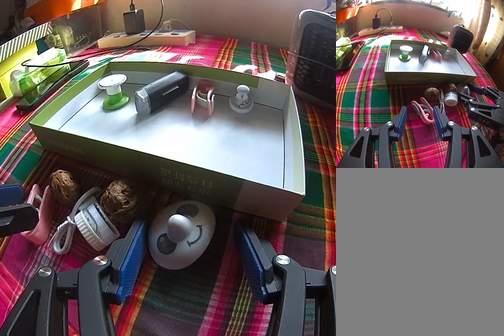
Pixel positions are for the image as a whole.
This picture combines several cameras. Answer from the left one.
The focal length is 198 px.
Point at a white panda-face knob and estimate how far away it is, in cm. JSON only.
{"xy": [181, 234], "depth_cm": 9.8}
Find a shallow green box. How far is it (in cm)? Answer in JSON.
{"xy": [139, 159], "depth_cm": 12.0}
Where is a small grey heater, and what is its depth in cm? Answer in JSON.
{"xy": [330, 63], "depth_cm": 16.5}
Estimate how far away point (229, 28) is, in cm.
43.4
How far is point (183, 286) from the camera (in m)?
0.101
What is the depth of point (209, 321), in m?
0.087
